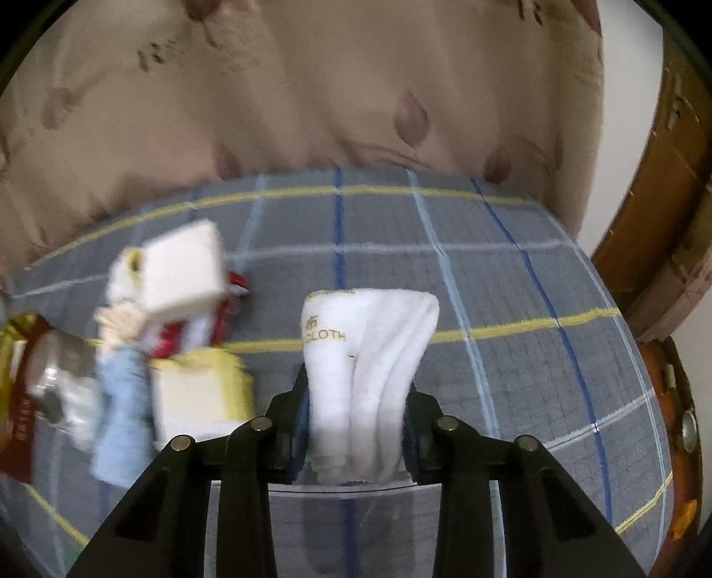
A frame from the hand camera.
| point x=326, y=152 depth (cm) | 34.5 |
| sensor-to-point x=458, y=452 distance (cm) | 6.4 |
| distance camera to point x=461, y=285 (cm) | 24.7 |
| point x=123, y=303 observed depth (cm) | 21.4 |
